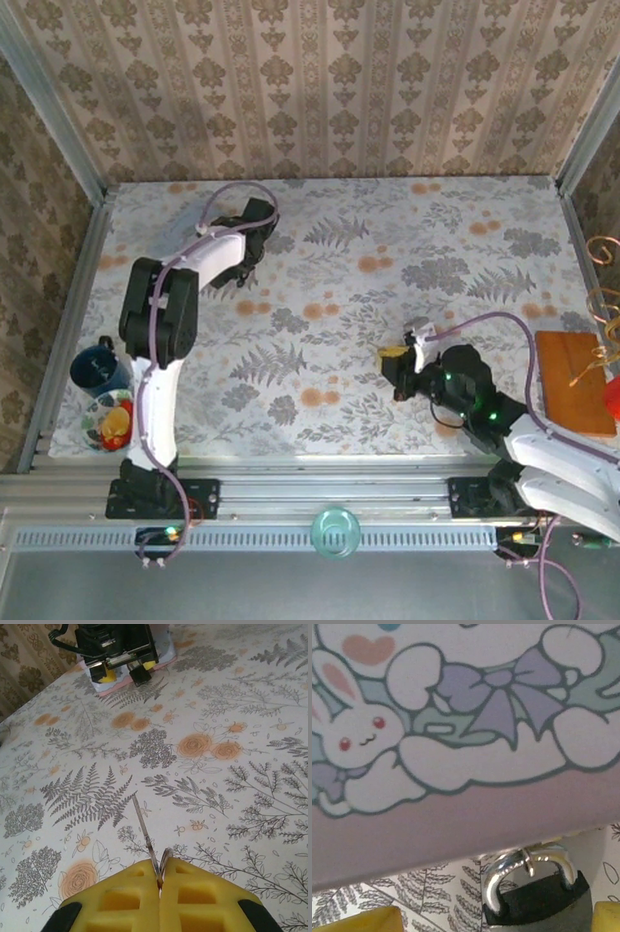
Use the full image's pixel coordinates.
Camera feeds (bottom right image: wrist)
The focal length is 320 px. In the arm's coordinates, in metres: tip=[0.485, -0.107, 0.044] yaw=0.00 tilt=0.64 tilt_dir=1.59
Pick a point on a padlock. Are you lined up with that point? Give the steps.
Padlock: pixel (538, 912)
Going straight down, the gripper lands at: (497, 919)
Gap right in the picture ~ 0.012 m
Gap up in the picture ~ 0.002 m
Picture right, in the arm's axes = (cos(yaw), sin(yaw)) = (cos(0.00), sin(0.00)) = (1.000, 0.000)
Picture up, in the arm's axes = (-sin(yaw), cos(yaw)) = (0.000, 1.000)
Move = gap right * picture right + gap up * picture up = 0.012 * (1.000, 0.000) + 0.002 * (0.000, 1.000) = (0.012, 0.002) m
New position = tip + move = (0.485, -0.107) + (0.012, 0.002) = (0.497, -0.105) m
Length of the move = sqrt(0.012**2 + 0.002**2) = 0.012 m
Lined up (within 0.02 m)? 0.012 < 0.02, so yes
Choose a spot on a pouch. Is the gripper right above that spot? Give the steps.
Pouch: pixel (472, 728)
Going straight down, the gripper lands at: (497, 919)
Gap right in the picture ~ -0.002 m
Gap up in the picture ~ 0.037 m
Picture right, in the arm's axes = (cos(yaw), sin(yaw)) = (cos(0.00), sin(0.00)) = (1.000, 0.000)
Picture up, in the arm's axes = (-sin(yaw), cos(yaw)) = (0.000, 1.000)
Move = gap right * picture right + gap up * picture up = -0.002 * (1.000, 0.000) + 0.037 * (0.000, 1.000) = (-0.002, 0.037) m
New position = tip + move = (0.485, -0.107) + (-0.002, 0.037) = (0.483, -0.070) m
Length of the move = sqrt((-0.002)**2 + 0.037**2) = 0.037 m
Lined up (within 0.02 m)? 0.037 >= 0.02, so no
